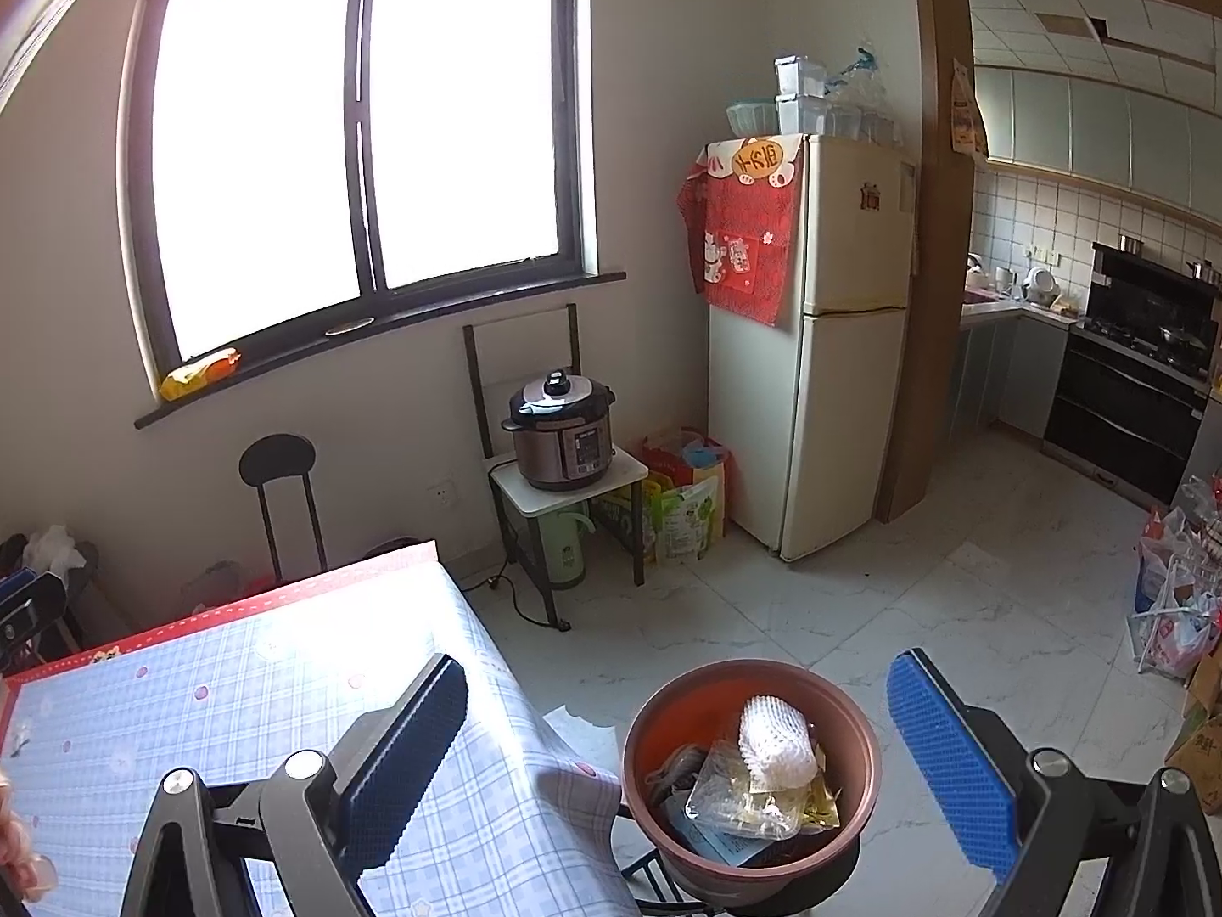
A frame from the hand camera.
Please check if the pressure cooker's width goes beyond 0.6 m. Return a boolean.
false

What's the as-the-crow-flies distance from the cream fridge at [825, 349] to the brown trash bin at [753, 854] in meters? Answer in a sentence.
From the cream fridge to the brown trash bin it is 1.26 m.

